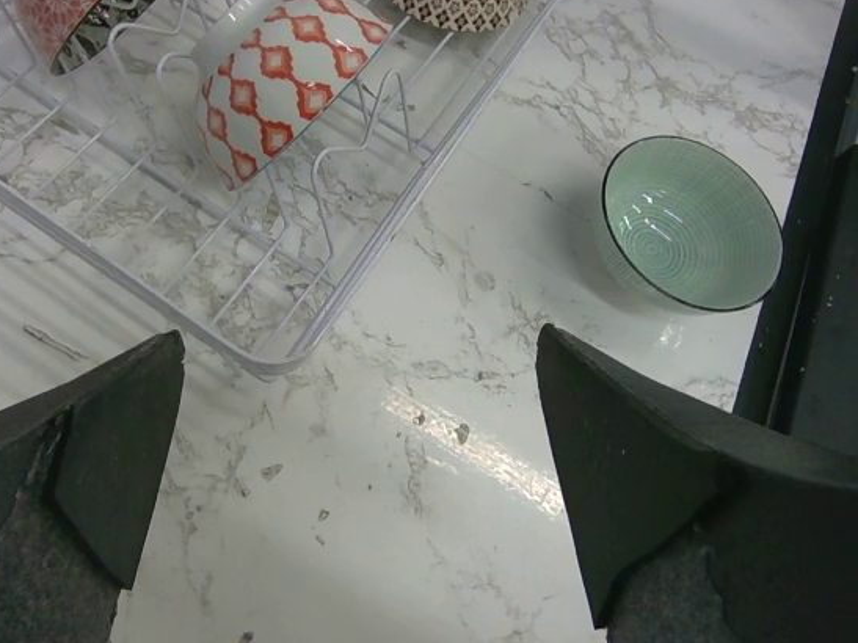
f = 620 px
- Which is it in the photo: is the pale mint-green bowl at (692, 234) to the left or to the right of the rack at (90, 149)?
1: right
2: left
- 1: right
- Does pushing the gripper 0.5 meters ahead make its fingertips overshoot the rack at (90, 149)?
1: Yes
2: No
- 1: Yes
